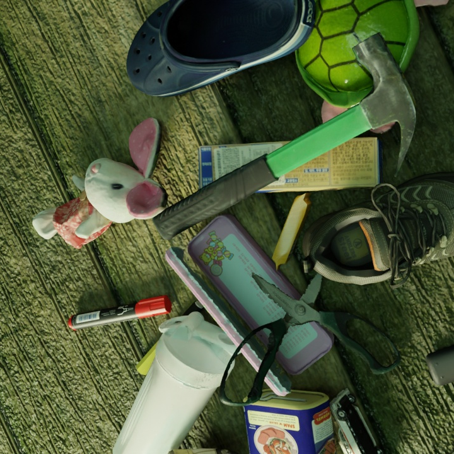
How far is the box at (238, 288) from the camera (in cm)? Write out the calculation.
Edge pixels: (198, 232), (308, 368)
Actual size: about 20.3 cm
Size in the image = sqrt((308 - 198)^2 + (368 - 232)^2) = 175 px
Focal length: about 580 px
Depth = focal length * actual size / size in the image = 580 * 20.3 / 175 = 67.3 cm
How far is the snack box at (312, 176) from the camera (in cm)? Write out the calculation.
Edge pixels: (197, 172), (380, 163)
Actual size: about 20.9 cm
Size in the image = sqrt((380 - 197)^2 + (172 - 163)^2) = 183 px
Depth = focal length * actual size / size in the image = 580 * 20.9 / 183 = 66.2 cm
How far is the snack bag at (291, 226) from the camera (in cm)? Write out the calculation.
Edge pixels: (306, 192), (276, 268)
Actual size: about 9.6 cm
Size in the image = sqrt((306 - 276)^2 + (268 - 192)^2) = 82 px
Depth = focal length * actual size / size in the image = 580 * 9.6 / 82 = 67.9 cm
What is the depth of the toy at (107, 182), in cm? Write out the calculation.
Edge pixels: (33, 227), (159, 126)
Actual size: about 19.5 cm
Size in the image = sqrt((159 - 33)^2 + (227 - 126)^2) = 161 px
Depth = focal length * actual size / size in the image = 580 * 19.5 / 161 = 70.2 cm
